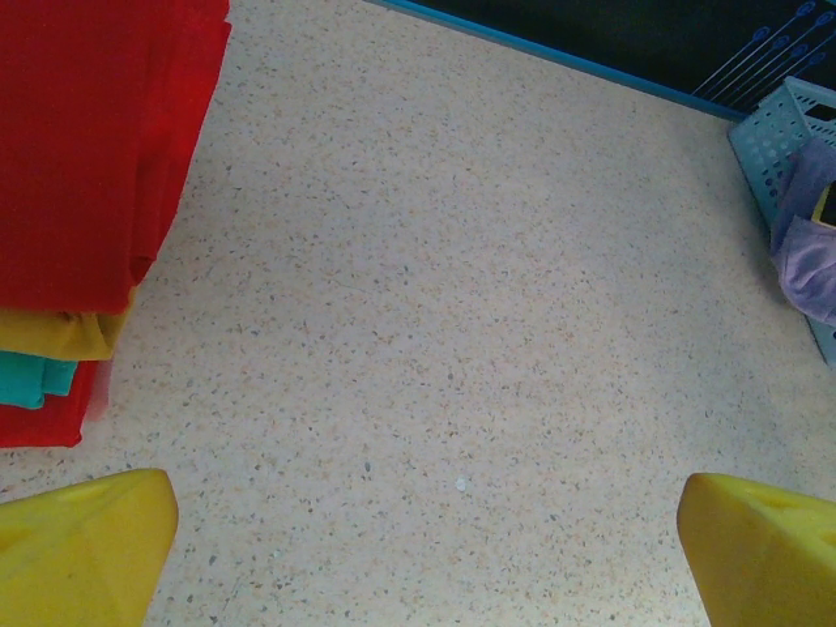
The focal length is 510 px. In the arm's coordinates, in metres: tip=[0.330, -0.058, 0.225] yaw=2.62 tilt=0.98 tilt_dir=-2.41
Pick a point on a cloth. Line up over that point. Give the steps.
Cloth: pixel (30, 378)
Spot straight below the gripper: (255, 530)
Gap right in the picture: about -0.105 m
Gap up in the picture: about 0.053 m
Picture right, in the arm's axes = (cos(yaw), sin(yaw)) = (cos(2.62), sin(2.62)) = (-0.867, 0.498)
Picture up, in the arm's axes = (-sin(yaw), cos(yaw)) = (-0.498, -0.867)
Move = gap right * picture right + gap up * picture up = -0.105 * (-0.867, 0.498) + 0.053 * (-0.498, -0.867) = (0.065, -0.098) m
Target = tip + move = (0.330, -0.058) + (0.065, -0.098) = (0.395, -0.156) m
Distance to move = sqrt(0.065^2 + (-0.098)^2) = 0.118 m
Lined up to begin with (within 0.02 m)? 0.118 >= 0.02, so no
